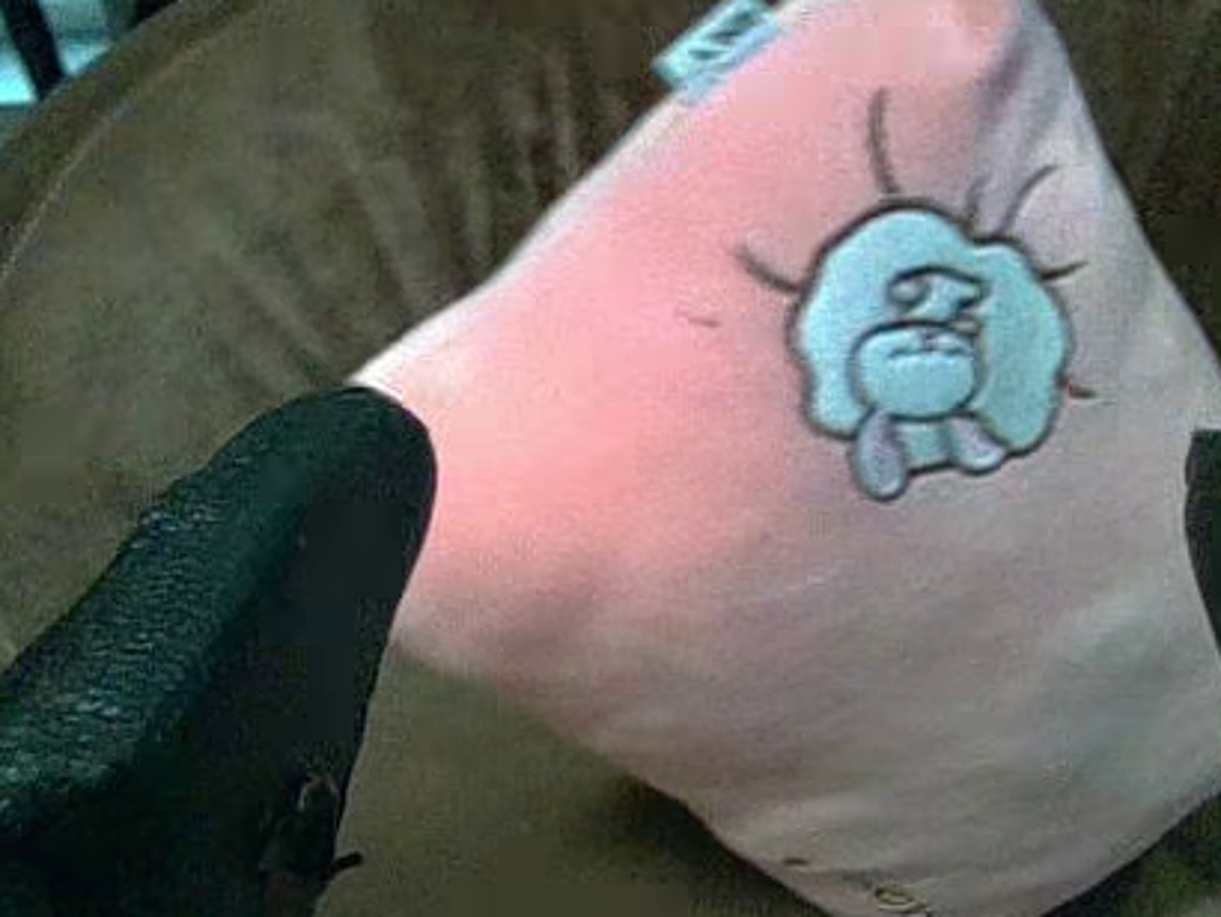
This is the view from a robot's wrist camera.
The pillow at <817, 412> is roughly 22.3 centimeters across.
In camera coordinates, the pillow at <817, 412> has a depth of 32.0 centimeters.
